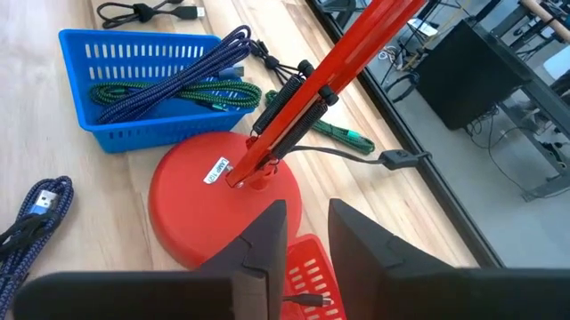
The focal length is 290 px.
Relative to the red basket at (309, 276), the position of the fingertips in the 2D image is higher.
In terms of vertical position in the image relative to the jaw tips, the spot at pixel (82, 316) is further down.
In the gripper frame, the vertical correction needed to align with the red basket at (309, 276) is 5.1 inches down.
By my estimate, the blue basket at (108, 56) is 11.6 inches from the camera.
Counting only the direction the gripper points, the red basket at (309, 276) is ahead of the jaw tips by 4.3 inches.
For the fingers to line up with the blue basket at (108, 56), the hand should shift 7.5 inches left.
